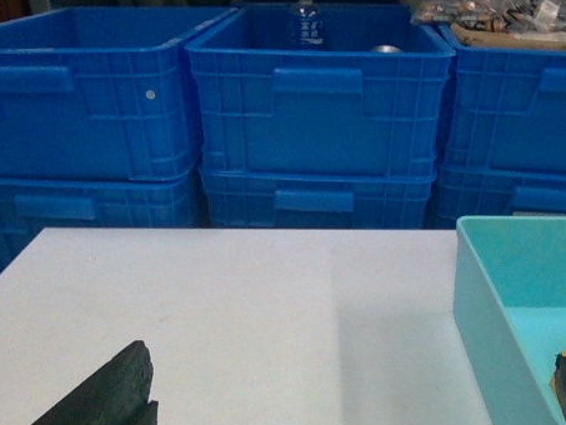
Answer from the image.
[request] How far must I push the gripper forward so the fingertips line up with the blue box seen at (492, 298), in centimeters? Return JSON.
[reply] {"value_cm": 21}
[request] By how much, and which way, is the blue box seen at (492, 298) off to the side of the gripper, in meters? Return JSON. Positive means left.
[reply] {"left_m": -0.12}
